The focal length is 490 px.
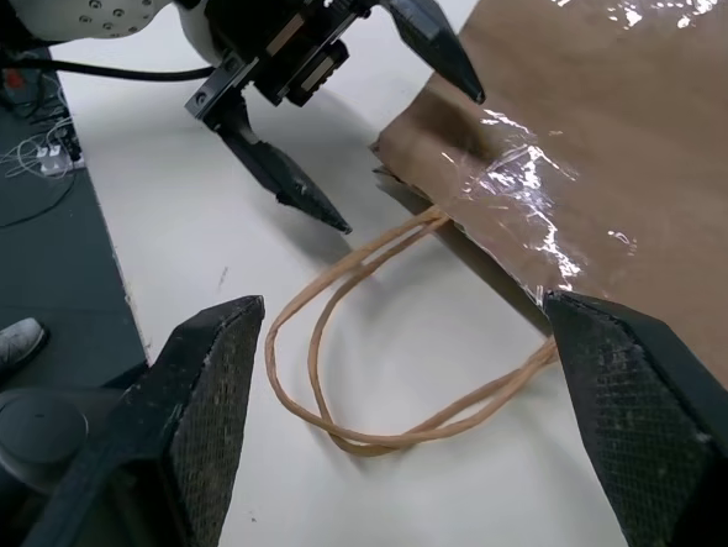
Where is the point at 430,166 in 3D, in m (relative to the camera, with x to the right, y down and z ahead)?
(0.030, -0.050, 0.224)

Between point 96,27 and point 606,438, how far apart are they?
29.9 centimetres

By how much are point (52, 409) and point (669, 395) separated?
1.231 feet

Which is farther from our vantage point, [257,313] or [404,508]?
[404,508]

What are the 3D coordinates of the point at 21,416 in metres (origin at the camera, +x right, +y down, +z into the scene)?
(-0.225, 0.094, 0.313)

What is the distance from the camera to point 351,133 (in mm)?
262

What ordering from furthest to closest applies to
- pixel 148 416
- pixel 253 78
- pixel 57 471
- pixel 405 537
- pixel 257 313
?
pixel 57 471 > pixel 253 78 > pixel 405 537 > pixel 257 313 > pixel 148 416

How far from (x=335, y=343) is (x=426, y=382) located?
0.038 m

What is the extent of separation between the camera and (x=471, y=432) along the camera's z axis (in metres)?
0.164

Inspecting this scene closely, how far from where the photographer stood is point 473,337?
0.185 m

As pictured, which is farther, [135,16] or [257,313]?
[135,16]

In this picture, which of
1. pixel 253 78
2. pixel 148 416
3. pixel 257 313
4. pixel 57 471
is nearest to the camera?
pixel 148 416

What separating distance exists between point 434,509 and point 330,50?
0.184 metres

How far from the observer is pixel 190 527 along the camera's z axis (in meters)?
0.063

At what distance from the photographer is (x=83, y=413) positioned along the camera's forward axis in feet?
1.106

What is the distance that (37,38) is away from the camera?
25.7 centimetres

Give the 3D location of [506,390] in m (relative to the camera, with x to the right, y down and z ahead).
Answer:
(0.049, 0.041, 0.170)

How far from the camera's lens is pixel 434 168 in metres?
0.223

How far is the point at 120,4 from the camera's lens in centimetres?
24.5

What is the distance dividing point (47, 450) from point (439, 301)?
0.899ft

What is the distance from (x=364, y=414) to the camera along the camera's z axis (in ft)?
0.566

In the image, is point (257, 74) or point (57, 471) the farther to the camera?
point (57, 471)

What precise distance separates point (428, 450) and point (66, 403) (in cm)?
29.2
